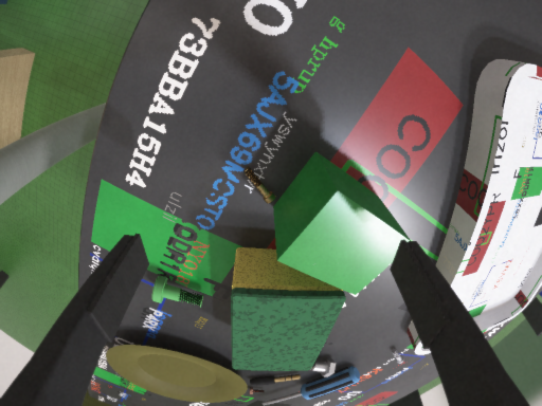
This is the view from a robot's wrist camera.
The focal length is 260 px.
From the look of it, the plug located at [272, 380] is 25.0 cm from the camera.
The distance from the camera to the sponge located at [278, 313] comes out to 13.2 cm.
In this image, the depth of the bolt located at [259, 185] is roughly 13.3 cm.
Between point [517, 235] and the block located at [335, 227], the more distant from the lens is point [517, 235].
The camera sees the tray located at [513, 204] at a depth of 14.7 cm.
